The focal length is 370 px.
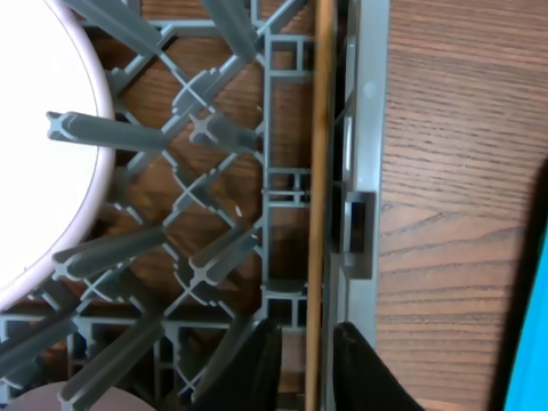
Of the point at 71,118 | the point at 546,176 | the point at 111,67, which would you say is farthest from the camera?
the point at 111,67

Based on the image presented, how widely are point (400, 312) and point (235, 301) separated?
10.1 centimetres

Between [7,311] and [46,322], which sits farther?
[7,311]

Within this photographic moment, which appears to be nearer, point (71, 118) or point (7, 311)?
point (71, 118)

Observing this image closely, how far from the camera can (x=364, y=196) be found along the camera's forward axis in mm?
126

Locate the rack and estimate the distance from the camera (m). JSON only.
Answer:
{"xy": [364, 114], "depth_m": 0.116}

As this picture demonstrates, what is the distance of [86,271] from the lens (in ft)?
0.49

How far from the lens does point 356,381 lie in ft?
0.21

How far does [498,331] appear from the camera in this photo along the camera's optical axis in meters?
0.21

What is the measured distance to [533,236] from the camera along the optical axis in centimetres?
20.8

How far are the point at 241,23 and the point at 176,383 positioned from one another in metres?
0.20

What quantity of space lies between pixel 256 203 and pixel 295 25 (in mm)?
104

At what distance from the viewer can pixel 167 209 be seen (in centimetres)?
23.1

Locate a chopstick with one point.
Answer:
(315, 171)

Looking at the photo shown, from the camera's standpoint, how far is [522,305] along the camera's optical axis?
0.21 m

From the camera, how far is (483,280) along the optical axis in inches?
8.42

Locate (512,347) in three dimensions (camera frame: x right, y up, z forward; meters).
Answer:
(0.147, -0.088, 0.215)

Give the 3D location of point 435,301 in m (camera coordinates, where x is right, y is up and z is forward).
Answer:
(0.099, -0.059, 0.219)
